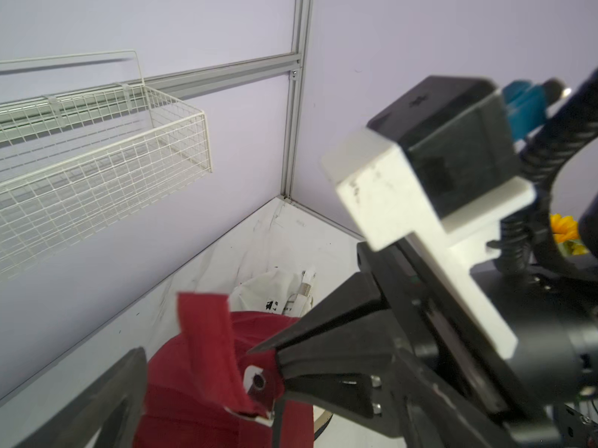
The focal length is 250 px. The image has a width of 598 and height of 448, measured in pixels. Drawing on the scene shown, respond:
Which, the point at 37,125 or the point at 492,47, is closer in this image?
the point at 37,125

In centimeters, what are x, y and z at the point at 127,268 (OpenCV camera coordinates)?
(-36.0, 8.6, 48.9)

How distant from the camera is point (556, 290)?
0.124 metres

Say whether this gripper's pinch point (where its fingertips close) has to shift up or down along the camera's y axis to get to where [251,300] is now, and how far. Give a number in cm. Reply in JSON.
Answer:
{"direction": "down", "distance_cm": 8.6}

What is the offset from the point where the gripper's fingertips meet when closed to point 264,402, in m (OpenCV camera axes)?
(-0.006, 0.029, 0.022)

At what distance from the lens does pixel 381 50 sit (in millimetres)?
576

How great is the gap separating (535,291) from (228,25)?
559mm

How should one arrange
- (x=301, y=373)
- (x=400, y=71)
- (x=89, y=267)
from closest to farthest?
(x=301, y=373) < (x=89, y=267) < (x=400, y=71)

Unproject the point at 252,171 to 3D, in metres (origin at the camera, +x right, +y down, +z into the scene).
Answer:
(-0.140, -0.145, 0.721)

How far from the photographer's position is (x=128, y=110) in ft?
1.179

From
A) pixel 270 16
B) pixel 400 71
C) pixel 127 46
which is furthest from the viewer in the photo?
pixel 400 71

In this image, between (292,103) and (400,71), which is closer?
(400,71)

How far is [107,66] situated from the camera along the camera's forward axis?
318 millimetres

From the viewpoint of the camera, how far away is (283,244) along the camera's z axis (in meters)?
0.708

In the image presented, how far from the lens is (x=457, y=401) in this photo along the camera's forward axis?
0.077 m

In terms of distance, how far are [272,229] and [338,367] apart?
641mm

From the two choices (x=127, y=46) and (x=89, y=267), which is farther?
(x=89, y=267)

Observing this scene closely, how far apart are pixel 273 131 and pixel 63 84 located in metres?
0.504

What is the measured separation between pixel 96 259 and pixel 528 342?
1.840ft

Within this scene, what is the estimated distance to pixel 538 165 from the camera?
88mm

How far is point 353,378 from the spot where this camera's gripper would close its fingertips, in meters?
0.069

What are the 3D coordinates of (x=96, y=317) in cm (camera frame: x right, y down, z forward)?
(-41.4, 17.8, 47.1)

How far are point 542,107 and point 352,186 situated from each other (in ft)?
0.198

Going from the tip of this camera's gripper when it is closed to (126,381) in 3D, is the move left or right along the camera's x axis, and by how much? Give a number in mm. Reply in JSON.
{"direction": "left", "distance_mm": 43}

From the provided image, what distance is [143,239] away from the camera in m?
0.494

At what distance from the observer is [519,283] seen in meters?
0.127

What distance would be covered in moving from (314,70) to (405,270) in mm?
671
